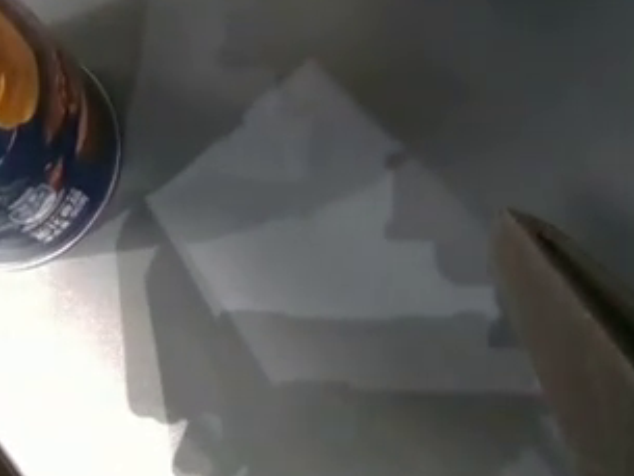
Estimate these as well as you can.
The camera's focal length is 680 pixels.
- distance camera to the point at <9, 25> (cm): 11.6
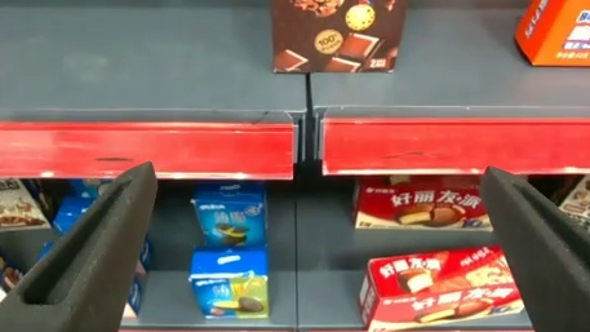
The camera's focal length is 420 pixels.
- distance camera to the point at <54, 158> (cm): 27.8
